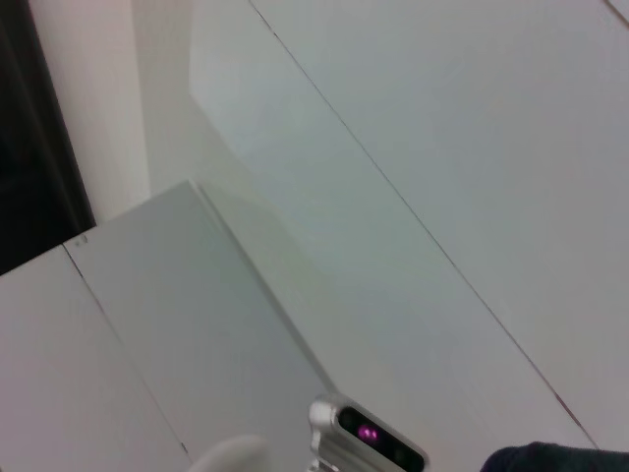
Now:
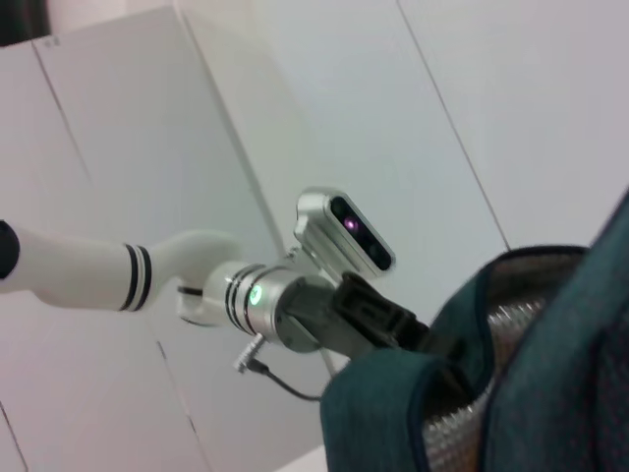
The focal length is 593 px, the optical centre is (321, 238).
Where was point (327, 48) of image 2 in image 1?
[338, 221]
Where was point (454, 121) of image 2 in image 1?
[478, 289]
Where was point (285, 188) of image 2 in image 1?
[330, 344]
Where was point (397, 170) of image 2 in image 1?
[434, 333]
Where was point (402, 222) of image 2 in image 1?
[454, 383]
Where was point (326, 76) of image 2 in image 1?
[344, 245]
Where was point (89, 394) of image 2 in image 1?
out of view
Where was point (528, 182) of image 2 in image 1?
[573, 351]
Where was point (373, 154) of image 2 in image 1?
[407, 317]
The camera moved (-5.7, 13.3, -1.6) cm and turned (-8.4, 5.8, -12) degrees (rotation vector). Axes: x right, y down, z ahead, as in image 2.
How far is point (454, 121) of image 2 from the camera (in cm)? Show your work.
Same point in image 1: (478, 289)
Lens distortion: small
Without the rotation = (478, 289) rotated by (8.4, -5.8, 12) degrees = (410, 227)
Disparity in y = 227 - 121 = 106 px
Pixels from centre = 227 - 238 = -11 px
Depth = (focal length × move down - pixels from centre × move ahead) / disparity = (593 × 13.3 - (-11) × (-1.6)) / 106 = (7886.9 - 17.6) / 106 = 7869.3 / 106 = 74.2 cm
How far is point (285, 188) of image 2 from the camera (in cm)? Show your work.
Same point in image 1: (330, 344)
Lens distortion: small
Without the rotation = (330, 344) rotated by (8.4, -5.8, 12) degrees = (257, 250)
Disparity in y = 250 - 188 = 62 px
Pixels from centre = 250 - 238 = 12 px
Depth = (focal length × move down - pixels from centre × move ahead) / disparity = (593 × 13.3 - 12 × (-1.6)) / 62 = (7886.9 - (-19.2)) / 62 = 7906.1 / 62 = 127.5 cm
